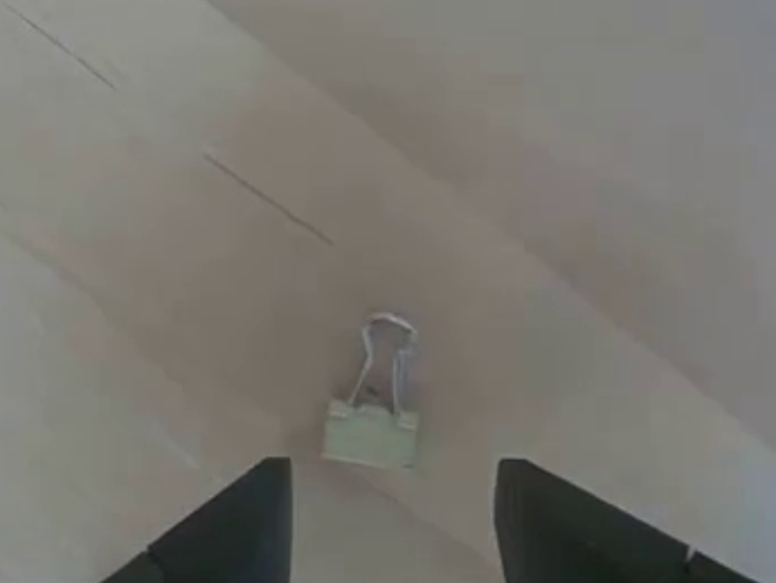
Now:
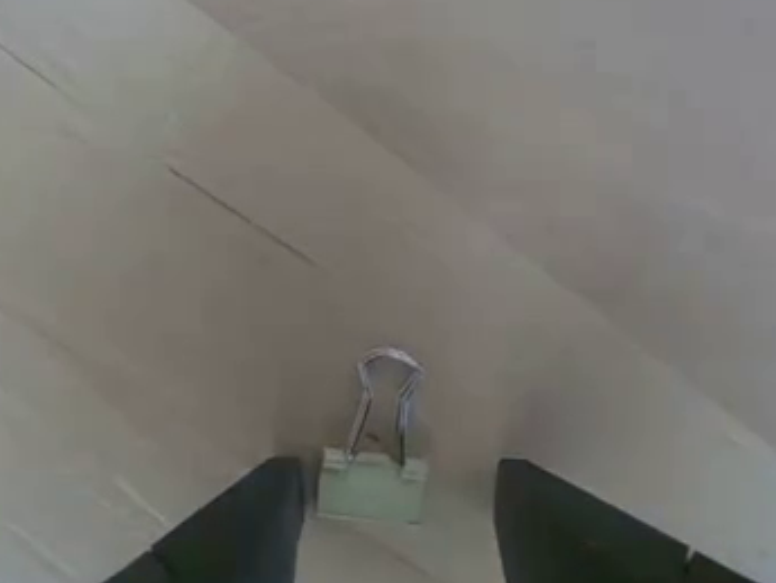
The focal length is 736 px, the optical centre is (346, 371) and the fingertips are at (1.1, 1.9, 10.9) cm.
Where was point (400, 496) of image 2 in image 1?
[396, 442]
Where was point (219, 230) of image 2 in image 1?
[247, 212]
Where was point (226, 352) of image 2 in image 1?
[251, 318]
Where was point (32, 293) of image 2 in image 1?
[90, 265]
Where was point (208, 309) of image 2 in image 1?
[236, 281]
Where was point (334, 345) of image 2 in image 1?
[341, 312]
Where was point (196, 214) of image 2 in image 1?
[228, 199]
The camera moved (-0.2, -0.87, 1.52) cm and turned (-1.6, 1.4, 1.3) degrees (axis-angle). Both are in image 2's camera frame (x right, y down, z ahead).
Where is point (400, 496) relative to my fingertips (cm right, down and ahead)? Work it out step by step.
In image 1: (396, 442)
Lens distortion: small
Without the rotation = (396, 442) rotated by (1.6, -1.4, -1.3) degrees = (379, 420)
Parallax in y = 420 - 496 = -76 px
Pixels from centre = 420 - 371 = 49 px
Depth = (focal length · move down - pixels from centre · move ahead) / parallax = (736 · (-0.87) - 49 · 1.52) / (-76) = (-640.32 - 74.48) / (-76) = -714.8 / (-76) = 9.4 cm
Right of the camera = (x - centre x) · depth / focal length = (400 - 346) · 9.4 / 736 = 0.7 cm
Down from the camera = (y - centre y) · depth / focal length = (496 - 371) · 9.4 / 736 = 1.6 cm
Offset = (right, down, depth) - fingertips = (0.7, 1.6, 9.4) - (1.1, 1.9, 10.9) = (-0.4, -0.3, -1.5) cm
Between the fingers? yes
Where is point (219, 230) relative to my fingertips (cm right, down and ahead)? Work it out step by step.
In image 1: (247, 212)
Lens distortion: small
Without the rotation = (247, 212) rotated by (1.6, -1.4, -1.3) degrees = (224, 192)
Parallax in y = 192 - 230 = -38 px
Pixels from centre = 192 - 371 = -179 px
Depth = (focal length · move down - pixels from centre · move ahead) / parallax = (736 · (-0.87) - (-179) · 1.52) / (-38) = (-640.32 - (-272.08)) / (-38) = -368.24 / (-38) = 9.7 cm
Right of the camera = (x - centre x) · depth / focal length = (219 - 346) · 9.7 / 736 = -1.7 cm
Down from the camera = (y - centre y) · depth / focal length = (230 - 371) · 9.7 / 736 = -1.9 cm
Offset = (right, down, depth) - fingertips = (-1.7, -1.9, 9.7) - (1.1, 1.9, 10.9) = (-2.8, -3.8, -1.2) cm
Between the fingers? no
